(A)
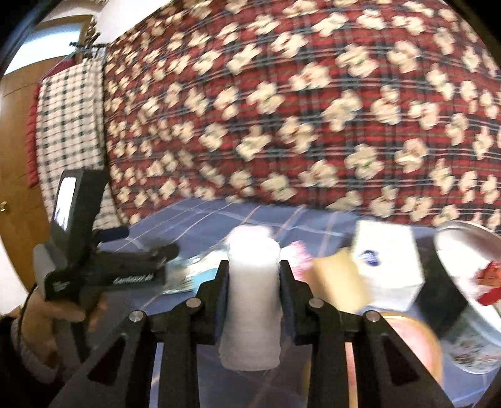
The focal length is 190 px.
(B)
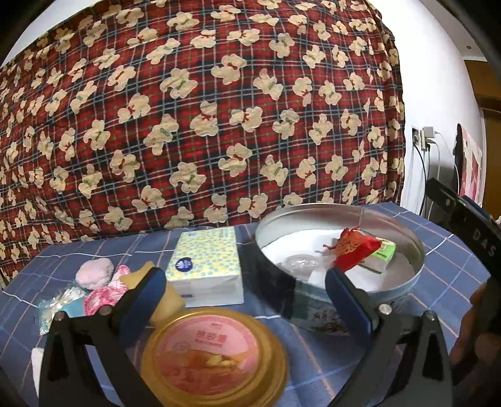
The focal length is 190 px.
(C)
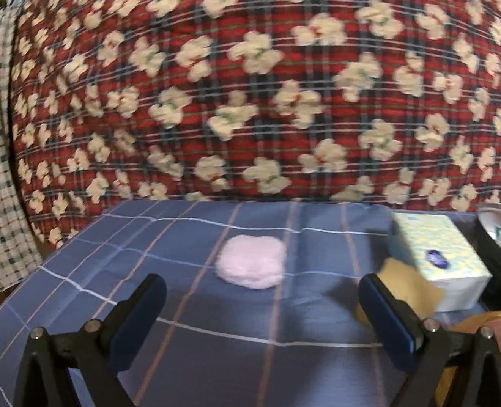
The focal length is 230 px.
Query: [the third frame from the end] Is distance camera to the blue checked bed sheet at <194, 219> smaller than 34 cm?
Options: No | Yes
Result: No
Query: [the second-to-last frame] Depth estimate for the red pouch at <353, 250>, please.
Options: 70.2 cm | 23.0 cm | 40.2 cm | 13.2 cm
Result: 23.0 cm
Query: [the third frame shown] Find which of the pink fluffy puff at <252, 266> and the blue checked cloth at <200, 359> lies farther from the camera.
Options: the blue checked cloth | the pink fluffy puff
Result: the pink fluffy puff
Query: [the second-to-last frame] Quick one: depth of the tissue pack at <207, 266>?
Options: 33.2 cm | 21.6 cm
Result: 21.6 cm
